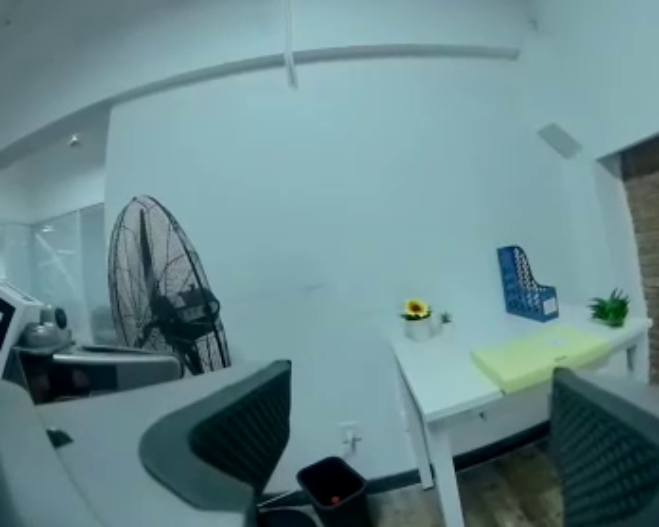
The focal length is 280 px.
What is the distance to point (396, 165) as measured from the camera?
1189 mm

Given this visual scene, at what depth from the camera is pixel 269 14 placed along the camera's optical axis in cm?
120.0

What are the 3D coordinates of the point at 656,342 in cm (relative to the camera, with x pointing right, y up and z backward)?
(156.6, -46.1, -82.2)

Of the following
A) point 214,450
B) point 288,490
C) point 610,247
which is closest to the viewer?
point 214,450

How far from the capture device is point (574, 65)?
33.93 inches

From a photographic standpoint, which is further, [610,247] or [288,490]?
[288,490]

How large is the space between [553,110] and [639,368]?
1214 millimetres

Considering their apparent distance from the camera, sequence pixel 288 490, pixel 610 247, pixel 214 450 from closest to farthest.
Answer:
1. pixel 214 450
2. pixel 610 247
3. pixel 288 490

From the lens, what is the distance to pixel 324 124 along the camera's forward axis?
3.998ft

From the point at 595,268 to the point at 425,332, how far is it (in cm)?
95.8

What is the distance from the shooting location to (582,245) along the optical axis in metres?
1.088

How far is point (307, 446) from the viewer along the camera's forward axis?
1.228 metres

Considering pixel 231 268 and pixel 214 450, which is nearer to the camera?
pixel 214 450

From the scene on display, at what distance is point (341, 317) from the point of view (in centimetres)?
121.4

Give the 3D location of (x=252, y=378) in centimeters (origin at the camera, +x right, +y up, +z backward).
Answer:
(-2.2, -3.2, -8.0)

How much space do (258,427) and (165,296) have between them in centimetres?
93.4

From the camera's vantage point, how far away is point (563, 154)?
1.089m

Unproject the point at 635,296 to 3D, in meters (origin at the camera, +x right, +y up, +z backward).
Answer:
(1.486, -0.215, -0.911)

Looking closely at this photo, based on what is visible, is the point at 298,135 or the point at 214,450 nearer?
the point at 214,450

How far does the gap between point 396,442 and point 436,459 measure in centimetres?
66.1

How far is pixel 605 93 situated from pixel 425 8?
102.1cm

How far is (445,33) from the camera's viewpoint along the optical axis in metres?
1.101

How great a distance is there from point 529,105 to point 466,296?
1082 millimetres
